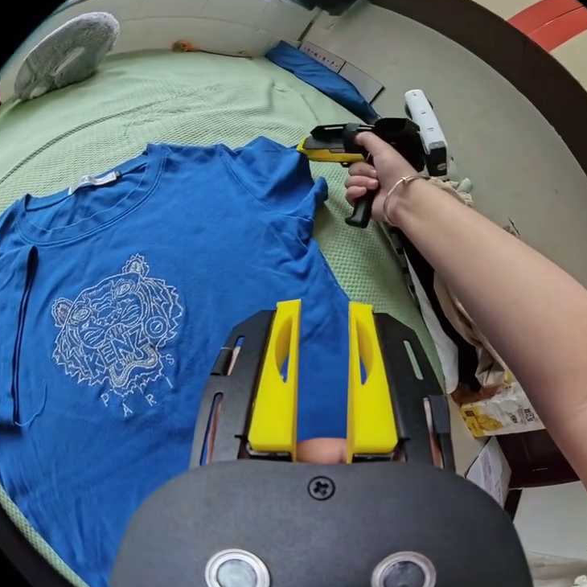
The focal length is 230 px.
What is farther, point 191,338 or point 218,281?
point 218,281

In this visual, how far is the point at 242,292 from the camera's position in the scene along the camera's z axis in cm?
26.5

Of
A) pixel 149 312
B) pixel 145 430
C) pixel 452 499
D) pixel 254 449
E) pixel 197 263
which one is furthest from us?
pixel 197 263

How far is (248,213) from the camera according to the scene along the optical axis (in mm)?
316

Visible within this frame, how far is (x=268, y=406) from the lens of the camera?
7.1 centimetres

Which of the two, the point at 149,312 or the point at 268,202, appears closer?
the point at 149,312

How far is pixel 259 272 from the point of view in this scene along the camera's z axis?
0.929ft

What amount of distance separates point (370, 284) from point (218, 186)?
288mm

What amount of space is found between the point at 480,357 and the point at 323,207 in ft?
1.316

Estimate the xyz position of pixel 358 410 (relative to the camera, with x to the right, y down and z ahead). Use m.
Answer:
(0.021, 0.039, 0.067)

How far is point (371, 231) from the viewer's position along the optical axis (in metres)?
0.425

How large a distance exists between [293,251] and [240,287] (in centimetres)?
9.0

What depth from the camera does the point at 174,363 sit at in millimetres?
206

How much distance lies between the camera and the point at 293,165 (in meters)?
0.356

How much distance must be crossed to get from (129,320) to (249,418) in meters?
0.208

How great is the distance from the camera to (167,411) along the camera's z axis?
0.184 metres

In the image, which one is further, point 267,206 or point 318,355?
point 267,206

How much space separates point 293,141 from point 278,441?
59.1 cm

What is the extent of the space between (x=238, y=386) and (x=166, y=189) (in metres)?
0.327

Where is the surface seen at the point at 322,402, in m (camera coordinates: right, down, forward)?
(0.032, 0.127, 0.243)

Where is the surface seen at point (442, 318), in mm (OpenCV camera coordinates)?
(274, 41, 355)

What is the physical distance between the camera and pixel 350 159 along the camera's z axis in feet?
0.959

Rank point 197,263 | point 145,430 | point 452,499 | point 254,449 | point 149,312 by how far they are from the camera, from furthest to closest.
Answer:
point 197,263 > point 149,312 > point 145,430 > point 254,449 > point 452,499
